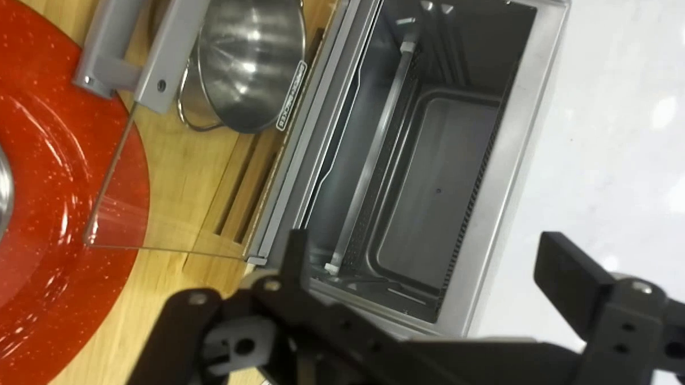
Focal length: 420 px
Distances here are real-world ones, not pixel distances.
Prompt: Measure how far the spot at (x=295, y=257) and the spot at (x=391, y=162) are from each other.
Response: That's roughly 45 centimetres.

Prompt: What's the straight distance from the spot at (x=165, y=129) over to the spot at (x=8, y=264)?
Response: I get 13 centimetres.

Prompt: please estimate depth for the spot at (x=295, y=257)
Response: Somewhere near 13 centimetres.

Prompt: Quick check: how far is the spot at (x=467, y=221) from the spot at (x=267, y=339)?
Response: Around 27 centimetres, point to point.

